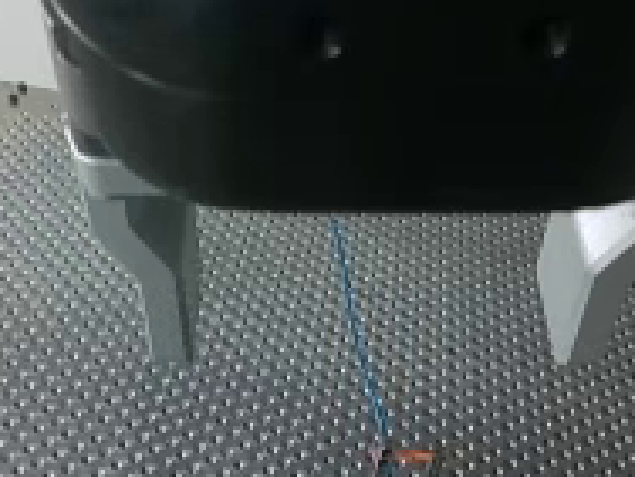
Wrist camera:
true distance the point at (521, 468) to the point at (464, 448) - 43 millimetres
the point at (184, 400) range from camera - 738 millimetres
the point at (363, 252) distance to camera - 939 millimetres
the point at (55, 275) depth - 842 millimetres
